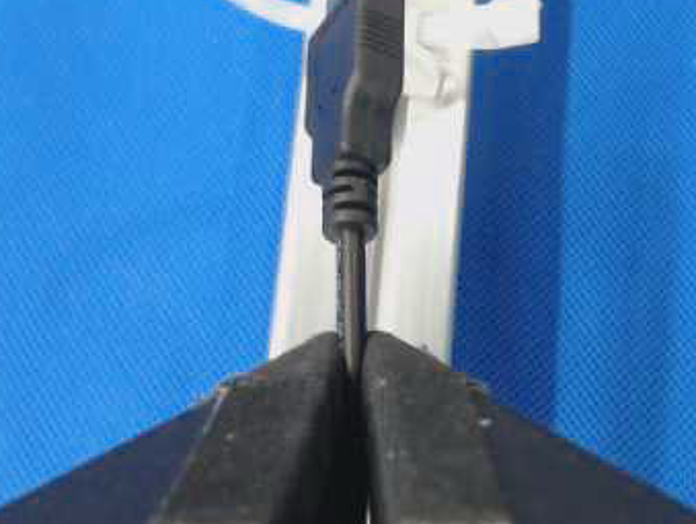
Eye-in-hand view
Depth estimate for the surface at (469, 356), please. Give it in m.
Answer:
0.246 meters.
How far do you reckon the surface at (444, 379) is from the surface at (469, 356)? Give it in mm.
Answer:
118 millimeters.
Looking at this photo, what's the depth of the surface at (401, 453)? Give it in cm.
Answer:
10.2 centimeters.
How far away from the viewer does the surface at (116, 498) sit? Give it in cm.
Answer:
9.0 centimeters.
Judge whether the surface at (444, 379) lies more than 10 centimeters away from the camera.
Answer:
Yep.
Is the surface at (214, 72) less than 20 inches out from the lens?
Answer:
Yep.
